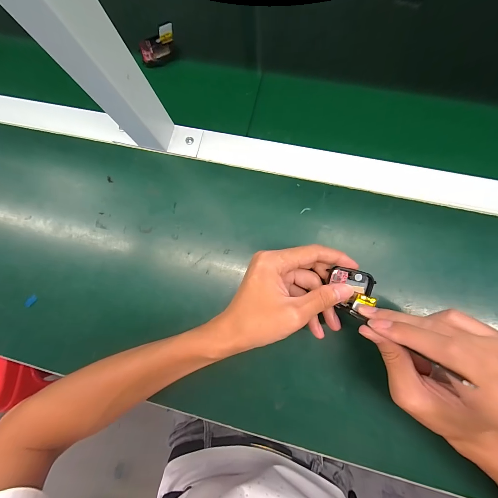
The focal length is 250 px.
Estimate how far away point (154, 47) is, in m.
0.335
